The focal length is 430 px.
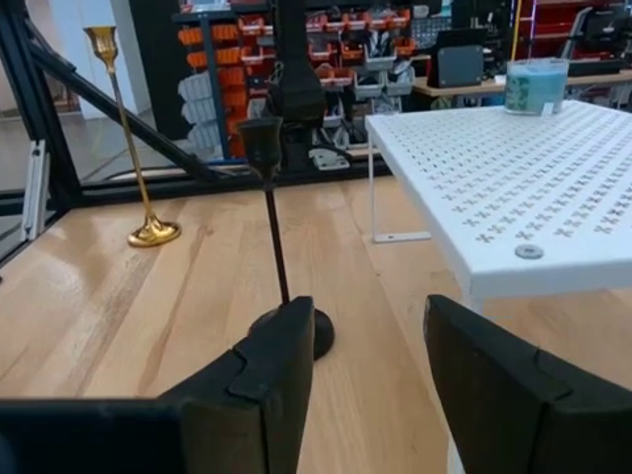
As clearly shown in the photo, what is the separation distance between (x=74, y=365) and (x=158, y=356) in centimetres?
6.4

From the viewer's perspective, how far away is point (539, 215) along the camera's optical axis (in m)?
0.183

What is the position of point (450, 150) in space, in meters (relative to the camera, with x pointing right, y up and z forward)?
(0.091, 0.058, 0.287)

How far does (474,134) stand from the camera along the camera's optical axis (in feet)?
1.062

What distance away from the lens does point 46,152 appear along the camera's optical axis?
0.628 m

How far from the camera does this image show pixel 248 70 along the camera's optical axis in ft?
8.016

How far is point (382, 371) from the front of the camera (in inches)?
11.70

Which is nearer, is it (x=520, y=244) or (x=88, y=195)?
(x=520, y=244)

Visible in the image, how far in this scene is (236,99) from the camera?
8.384 feet

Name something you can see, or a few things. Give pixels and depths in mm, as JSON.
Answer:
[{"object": "blue candle", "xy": [536, 84], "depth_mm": 366}]

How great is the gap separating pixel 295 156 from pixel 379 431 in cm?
49.6

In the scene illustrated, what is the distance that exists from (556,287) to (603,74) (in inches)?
107.52

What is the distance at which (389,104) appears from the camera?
2180mm

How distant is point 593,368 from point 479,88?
6.725 feet

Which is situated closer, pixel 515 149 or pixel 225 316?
pixel 515 149

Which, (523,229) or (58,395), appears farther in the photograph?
(58,395)

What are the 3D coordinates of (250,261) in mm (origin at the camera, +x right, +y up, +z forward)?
(-70, -27, 466)

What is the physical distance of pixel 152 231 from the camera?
533 mm
